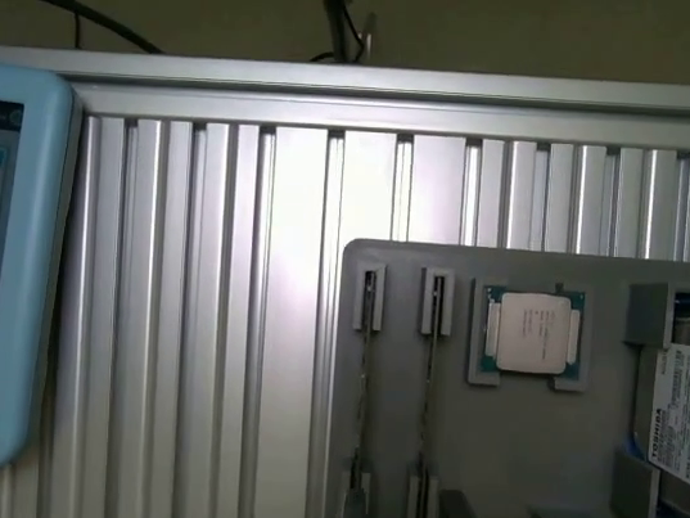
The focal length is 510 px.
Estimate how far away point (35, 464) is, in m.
0.30
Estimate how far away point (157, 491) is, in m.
0.29
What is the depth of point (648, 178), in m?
0.29
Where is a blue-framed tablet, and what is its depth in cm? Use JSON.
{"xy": [14, 115], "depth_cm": 26.0}
